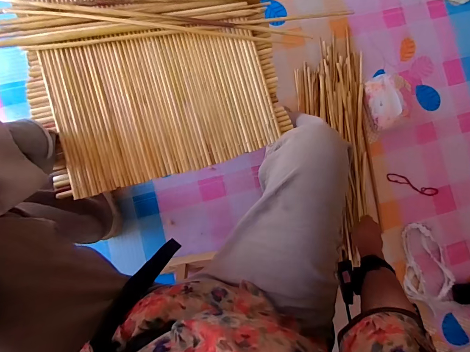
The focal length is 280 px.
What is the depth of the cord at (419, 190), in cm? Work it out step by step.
Opposite edges: (386, 175), (437, 194)
Real size ≈ 16.2 cm
Apparent size = √((437 - 386)² + (194 - 175)²) = 54 px
Distance = focal length × real size / apparent size = 280 × 16.2 / 54 = 84.0 cm
